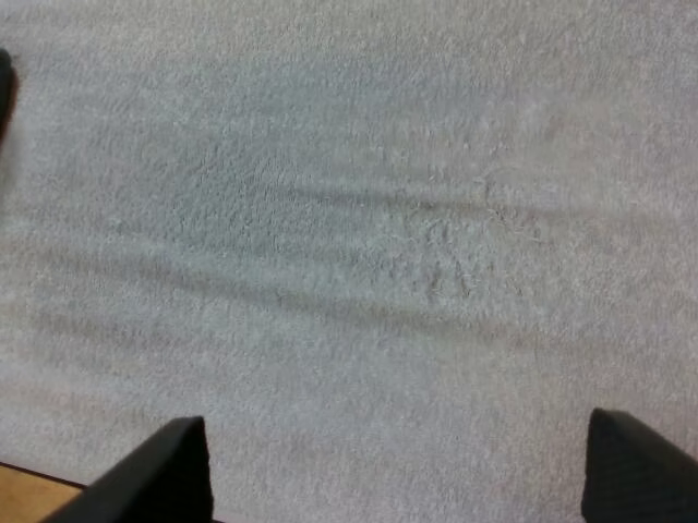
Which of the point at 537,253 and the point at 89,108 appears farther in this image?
the point at 89,108

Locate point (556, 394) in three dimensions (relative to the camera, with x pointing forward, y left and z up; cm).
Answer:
(36.2, -10.9, -6.7)

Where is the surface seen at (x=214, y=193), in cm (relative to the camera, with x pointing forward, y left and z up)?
(46.9, 10.0, 5.5)

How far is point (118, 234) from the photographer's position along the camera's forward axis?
1.613 ft

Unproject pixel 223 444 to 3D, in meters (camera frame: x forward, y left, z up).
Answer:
(0.428, 0.086, -0.111)

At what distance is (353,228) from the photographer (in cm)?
42.6

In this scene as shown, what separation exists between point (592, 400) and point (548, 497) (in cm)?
5.6

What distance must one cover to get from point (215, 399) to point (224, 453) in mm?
35

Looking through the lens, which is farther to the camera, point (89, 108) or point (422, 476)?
point (89, 108)

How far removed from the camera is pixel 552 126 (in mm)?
393

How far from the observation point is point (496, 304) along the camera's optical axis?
38.3 centimetres

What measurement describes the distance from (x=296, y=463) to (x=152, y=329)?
143 mm

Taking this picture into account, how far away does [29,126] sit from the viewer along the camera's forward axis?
1.788 feet

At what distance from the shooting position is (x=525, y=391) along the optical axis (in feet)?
1.209

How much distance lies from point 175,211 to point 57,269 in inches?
4.27

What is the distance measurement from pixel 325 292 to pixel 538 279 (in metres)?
0.131

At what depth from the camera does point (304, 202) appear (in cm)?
44.2

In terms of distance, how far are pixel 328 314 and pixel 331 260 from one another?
35 millimetres

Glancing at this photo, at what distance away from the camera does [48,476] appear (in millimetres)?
460

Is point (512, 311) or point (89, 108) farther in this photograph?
point (89, 108)

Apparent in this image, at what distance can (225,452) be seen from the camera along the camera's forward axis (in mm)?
426
